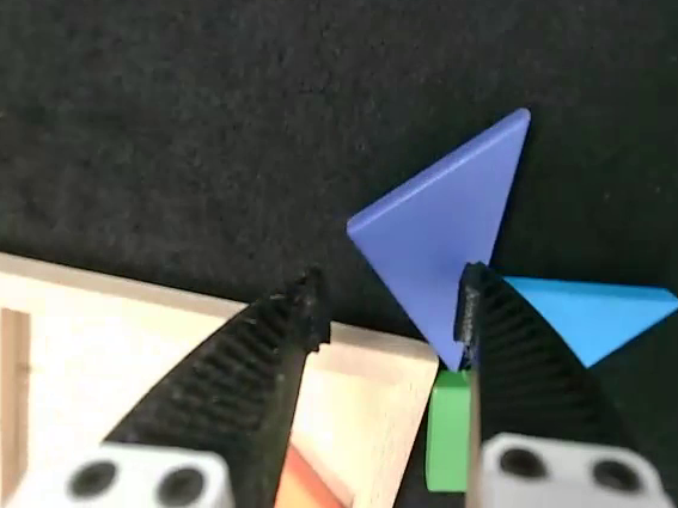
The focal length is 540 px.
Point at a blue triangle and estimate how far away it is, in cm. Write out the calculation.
Position in the image: (435, 224)
Edge pixels: (371, 205), (494, 241)
Size in pixels = sqrt((494 - 371)**2 + (241 - 205)**2) = 128 px
Physical size ~ 3.1 cm
Depth = focal length * physical size / size in pixels = 540 * 3.1 / 128 = 13.1 cm
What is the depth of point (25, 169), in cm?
13.5
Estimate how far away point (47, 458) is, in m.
0.163
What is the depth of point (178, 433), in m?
0.083
